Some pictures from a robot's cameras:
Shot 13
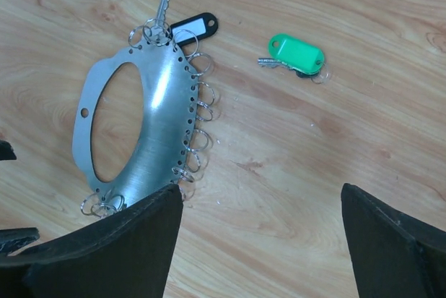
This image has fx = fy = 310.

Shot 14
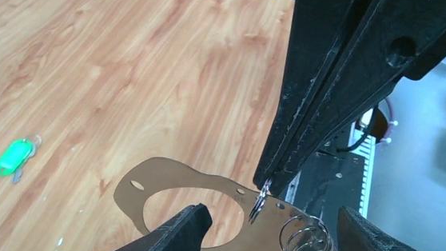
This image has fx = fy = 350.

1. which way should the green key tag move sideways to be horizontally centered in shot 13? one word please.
left
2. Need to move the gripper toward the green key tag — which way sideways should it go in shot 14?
left
